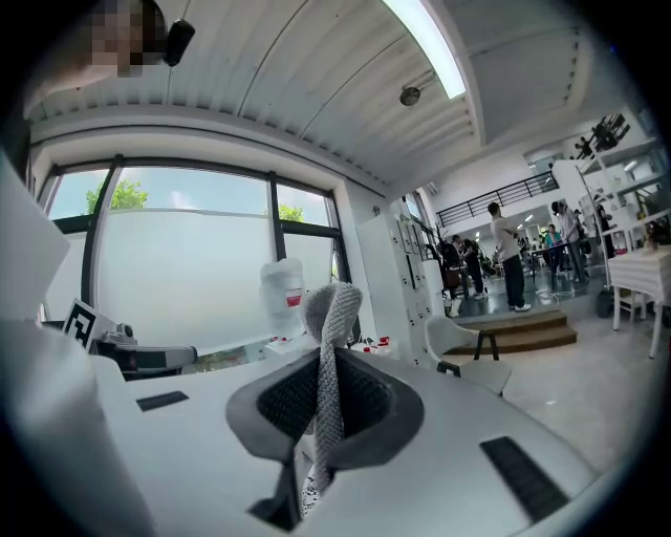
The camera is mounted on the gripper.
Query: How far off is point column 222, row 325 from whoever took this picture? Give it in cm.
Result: about 114.5cm
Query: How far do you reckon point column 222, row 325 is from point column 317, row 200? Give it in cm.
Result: about 192.7cm
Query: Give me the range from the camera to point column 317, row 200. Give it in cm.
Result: about 216.3cm
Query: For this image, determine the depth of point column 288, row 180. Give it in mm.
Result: about 1815mm
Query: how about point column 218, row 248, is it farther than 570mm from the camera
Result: yes
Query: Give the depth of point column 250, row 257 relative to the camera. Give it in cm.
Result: about 139.9cm
